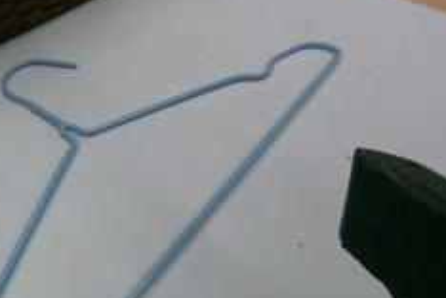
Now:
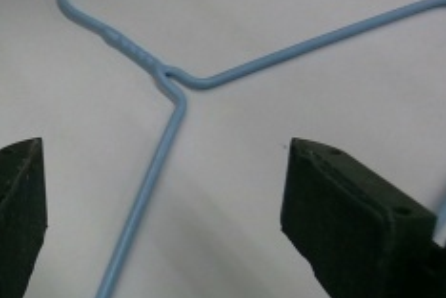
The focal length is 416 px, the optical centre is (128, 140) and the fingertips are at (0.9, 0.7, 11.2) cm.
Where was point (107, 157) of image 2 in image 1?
[24, 180]
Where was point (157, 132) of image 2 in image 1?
[57, 163]
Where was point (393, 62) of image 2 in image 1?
[207, 114]
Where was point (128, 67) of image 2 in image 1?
[44, 126]
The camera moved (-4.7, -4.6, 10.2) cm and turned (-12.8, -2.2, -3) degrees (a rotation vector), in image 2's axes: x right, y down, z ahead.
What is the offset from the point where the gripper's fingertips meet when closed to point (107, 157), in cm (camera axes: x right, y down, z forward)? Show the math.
Same point in image 1: (24, 180)
Lens distortion: small
Without the rotation = (24, 180) rotated by (12.8, 2.2, 3) degrees = (41, 82)
Shift in y = 82 - 157 = -75 px
Pixels from centre = 82 - 140 = -58 px
Depth = (focal length * move down - pixels from centre * move ahead) / shift = (416 * (-4.6) - (-58) * 10.2) / (-75) = (-1913.6 - (-591.6)) / (-75) = -1322 / (-75) = 17.6 cm
Right of the camera = (x - centre x) * depth / focal length = (107 - 128) * 17.6 / 416 = -0.9 cm
Down from the camera = (y - centre y) * depth / focal length = (157 - 140) * 17.6 / 416 = 0.7 cm
Offset = (right, down, depth) - fingertips = (-0.9, 0.7, 17.6) - (0.9, 0.7, 11.2) = (-1.8, 0.0, 6.4) cm
If I closed now, would that point be between the fingertips? no
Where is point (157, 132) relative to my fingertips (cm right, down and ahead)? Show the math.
Same point in image 1: (57, 163)
Lens distortion: small
Without the rotation = (57, 163) rotated by (12.8, 2.2, 3) degrees = (74, 66)
Shift in x = 74 - 157 = -83 px
Pixels from centre = 74 - 128 = -54 px
Depth = (focal length * move right - pixels from centre * move ahead) / shift = (416 * (-4.7) - (-54) * 10.2) / (-83) = (-1955.2 - (-550.8)) / (-83) = -1404.4 / (-83) = 16.9 cm
Right of the camera = (x - centre x) * depth / focal length = (157 - 128) * 16.9 / 416 = 1.2 cm
Down from the camera = (y - centre y) * depth / focal length = (132 - 140) * 16.9 / 416 = -0.3 cm
Offset = (right, down, depth) - fingertips = (1.2, -0.3, 16.9) - (0.9, 0.7, 11.2) = (0.3, -1.0, 5.7) cm
If I closed now, would that point be between the fingertips? no
